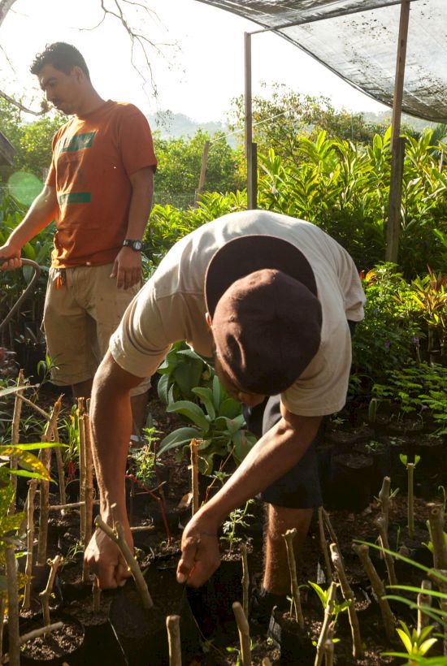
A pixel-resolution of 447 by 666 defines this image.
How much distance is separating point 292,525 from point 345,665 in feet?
1.49

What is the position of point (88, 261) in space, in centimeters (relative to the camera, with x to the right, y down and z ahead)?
(-66, -35, 309)

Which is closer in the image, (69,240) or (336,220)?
(69,240)

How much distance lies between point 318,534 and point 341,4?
14.1 ft

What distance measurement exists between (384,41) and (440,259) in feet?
6.92

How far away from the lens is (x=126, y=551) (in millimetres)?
1309

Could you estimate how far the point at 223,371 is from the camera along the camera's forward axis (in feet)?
4.37

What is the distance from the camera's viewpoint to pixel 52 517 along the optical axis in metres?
2.47

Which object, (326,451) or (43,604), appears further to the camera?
(326,451)

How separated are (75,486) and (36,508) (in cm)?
18

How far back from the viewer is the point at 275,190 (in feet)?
17.4

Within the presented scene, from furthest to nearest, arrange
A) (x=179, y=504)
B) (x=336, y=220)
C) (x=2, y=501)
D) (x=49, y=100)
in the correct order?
(x=336, y=220)
(x=49, y=100)
(x=179, y=504)
(x=2, y=501)

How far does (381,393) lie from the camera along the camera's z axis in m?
3.10

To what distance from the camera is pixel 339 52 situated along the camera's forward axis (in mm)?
6055

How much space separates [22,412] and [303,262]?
102 inches

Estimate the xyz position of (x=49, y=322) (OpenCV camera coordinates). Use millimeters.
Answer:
(-906, -57, 3291)

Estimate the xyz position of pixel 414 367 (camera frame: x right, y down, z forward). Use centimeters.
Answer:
(106, 19, 348)

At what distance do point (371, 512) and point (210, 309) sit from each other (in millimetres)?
1797

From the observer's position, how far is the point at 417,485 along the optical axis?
2.99 metres

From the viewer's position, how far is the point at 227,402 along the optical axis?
285cm

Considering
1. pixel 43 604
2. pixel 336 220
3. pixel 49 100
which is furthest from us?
pixel 336 220

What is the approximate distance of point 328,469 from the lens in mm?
2910
